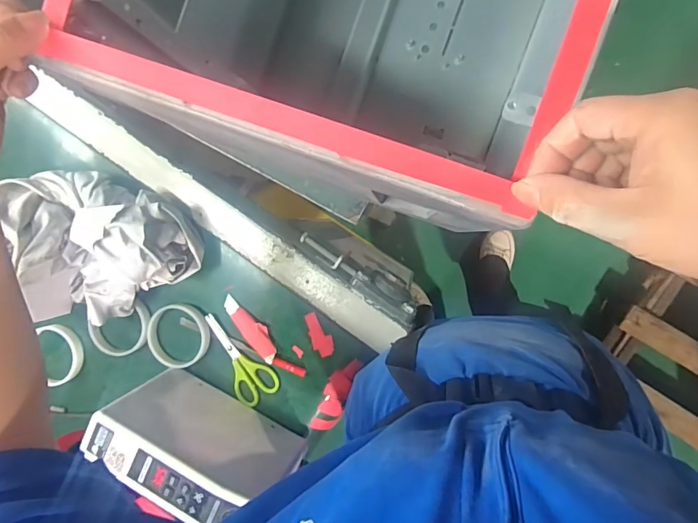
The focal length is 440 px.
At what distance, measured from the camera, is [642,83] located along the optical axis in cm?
118.6

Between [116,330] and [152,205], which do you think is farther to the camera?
[116,330]

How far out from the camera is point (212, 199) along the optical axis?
22.04 inches

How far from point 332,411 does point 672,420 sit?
1.03m

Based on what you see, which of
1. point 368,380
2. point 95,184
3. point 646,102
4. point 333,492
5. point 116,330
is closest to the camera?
point 646,102

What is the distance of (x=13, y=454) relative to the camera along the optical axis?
269mm

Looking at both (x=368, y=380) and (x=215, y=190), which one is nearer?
(x=368, y=380)

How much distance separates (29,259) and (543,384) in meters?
0.54

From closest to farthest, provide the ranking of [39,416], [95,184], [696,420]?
[39,416] < [95,184] < [696,420]

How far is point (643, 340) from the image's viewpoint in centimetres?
113.0

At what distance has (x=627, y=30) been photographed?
3.776 feet

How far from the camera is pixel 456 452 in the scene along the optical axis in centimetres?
24.4

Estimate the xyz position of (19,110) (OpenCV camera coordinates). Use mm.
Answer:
(-469, -216, 608)

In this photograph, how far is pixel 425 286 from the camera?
1.30m

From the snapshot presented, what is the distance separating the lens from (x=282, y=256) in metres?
0.55

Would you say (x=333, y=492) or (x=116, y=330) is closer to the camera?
(x=333, y=492)

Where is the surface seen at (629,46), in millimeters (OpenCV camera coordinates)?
(763, -588, 1164)

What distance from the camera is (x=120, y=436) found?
1.510 ft

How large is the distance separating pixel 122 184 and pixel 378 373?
41.5 centimetres

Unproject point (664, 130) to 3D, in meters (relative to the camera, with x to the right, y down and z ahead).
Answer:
(0.111, -0.046, 0.152)

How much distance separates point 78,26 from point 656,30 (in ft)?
4.52

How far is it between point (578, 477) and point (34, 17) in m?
0.38
